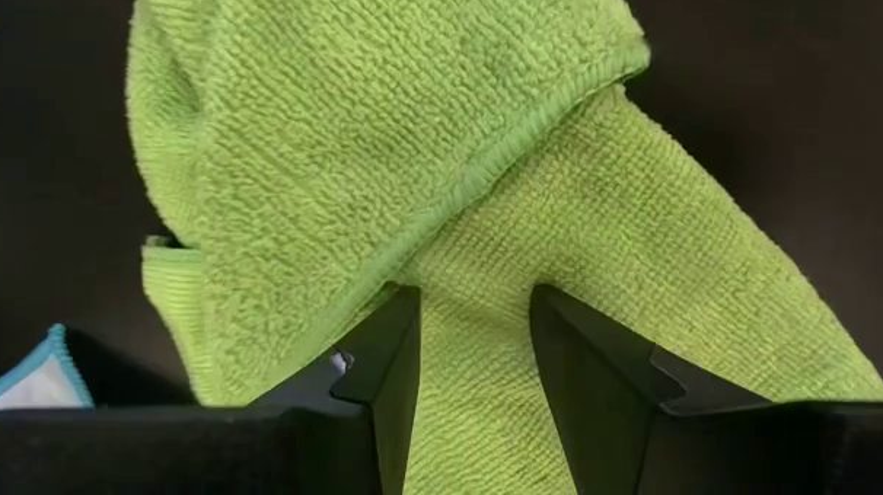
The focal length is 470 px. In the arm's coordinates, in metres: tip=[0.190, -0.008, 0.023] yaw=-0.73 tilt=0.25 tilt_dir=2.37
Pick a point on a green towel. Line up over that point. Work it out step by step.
Green towel: pixel (392, 133)
Where the gripper would land: (494, 303)
Offset right in the picture ≈ -0.023 m
Offset up in the picture ≈ 0.040 m
Picture right, in the arm's axes = (cos(yaw), sin(yaw)) = (cos(-0.73), sin(-0.73)) = (0.745, -0.667)
Picture up, in the arm's axes = (-sin(yaw), cos(yaw)) = (0.667, 0.745)
Move = offset right × picture right + offset up × picture up = -0.023 × (0.745, -0.667) + 0.040 × (0.667, 0.745) = (0.010, 0.045) m
Target = tip + move = (0.190, -0.008) + (0.010, 0.045) = (0.200, 0.037) m
Length of the move = √(0.010² + 0.045²) = 0.046 m
Lined up before moving (within 0.02 m)? 0.046 ≥ 0.02, so no
